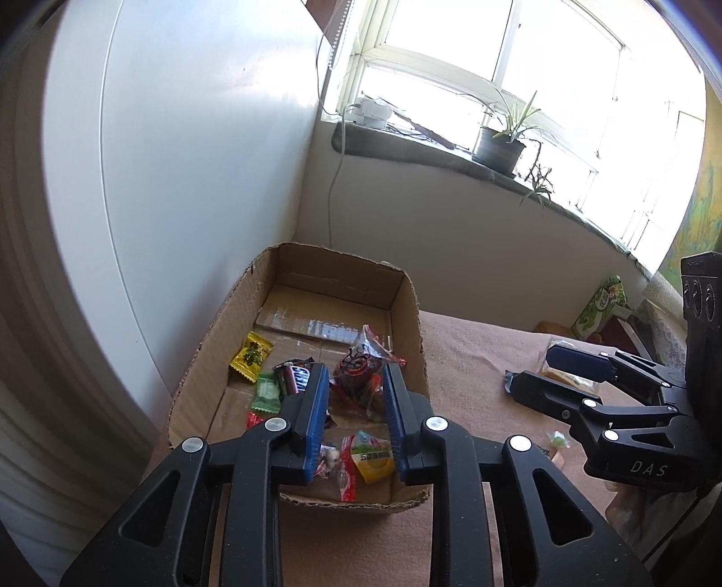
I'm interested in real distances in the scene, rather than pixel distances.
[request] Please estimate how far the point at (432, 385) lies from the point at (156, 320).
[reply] 26.4cm
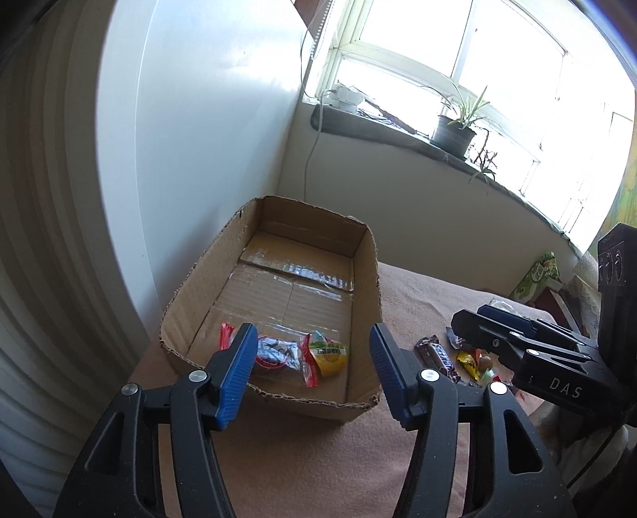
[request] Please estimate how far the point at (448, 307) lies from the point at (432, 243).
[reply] 51.3cm
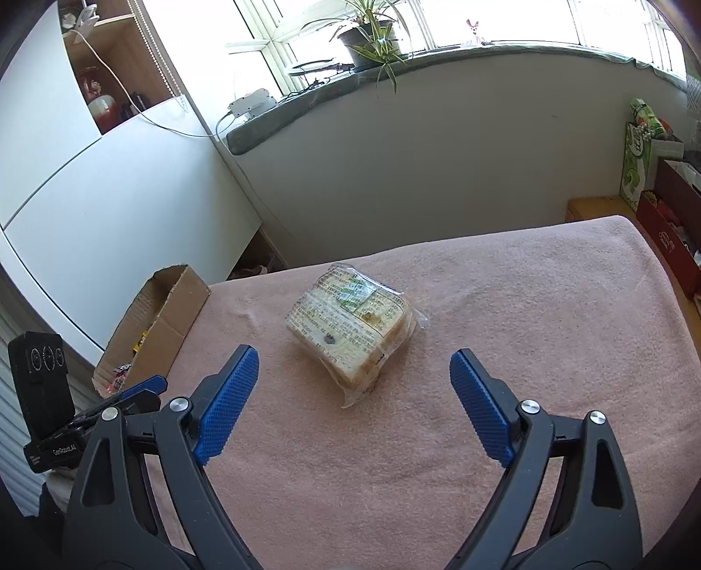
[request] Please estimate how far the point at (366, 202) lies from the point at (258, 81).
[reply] 84.4cm
